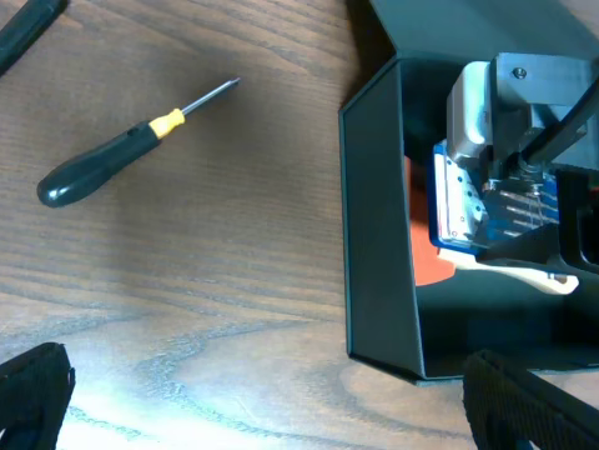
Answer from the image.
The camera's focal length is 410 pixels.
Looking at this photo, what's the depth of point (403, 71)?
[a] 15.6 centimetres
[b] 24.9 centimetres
b
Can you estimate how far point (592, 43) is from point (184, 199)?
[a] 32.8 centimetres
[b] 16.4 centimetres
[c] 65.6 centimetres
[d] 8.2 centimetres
a
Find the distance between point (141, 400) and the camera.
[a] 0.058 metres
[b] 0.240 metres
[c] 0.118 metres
b
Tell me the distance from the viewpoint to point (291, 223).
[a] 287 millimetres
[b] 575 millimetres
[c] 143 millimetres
a
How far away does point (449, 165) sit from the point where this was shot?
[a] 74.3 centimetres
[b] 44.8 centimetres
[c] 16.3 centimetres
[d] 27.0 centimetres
d
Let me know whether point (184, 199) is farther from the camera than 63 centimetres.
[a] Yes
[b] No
b
